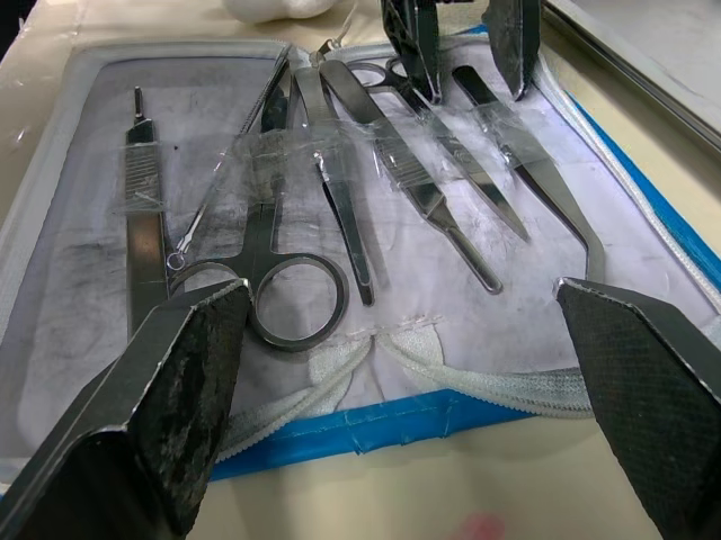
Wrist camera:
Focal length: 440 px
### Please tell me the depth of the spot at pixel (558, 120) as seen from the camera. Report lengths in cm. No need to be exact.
15 cm.

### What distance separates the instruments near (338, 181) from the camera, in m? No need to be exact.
0.13 m.

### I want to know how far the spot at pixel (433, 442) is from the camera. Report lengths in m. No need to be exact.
0.09 m.

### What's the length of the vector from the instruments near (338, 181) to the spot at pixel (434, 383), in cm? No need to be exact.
6 cm.

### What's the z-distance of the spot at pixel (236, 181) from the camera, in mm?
127 mm.

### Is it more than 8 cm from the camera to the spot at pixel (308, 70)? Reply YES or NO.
YES.

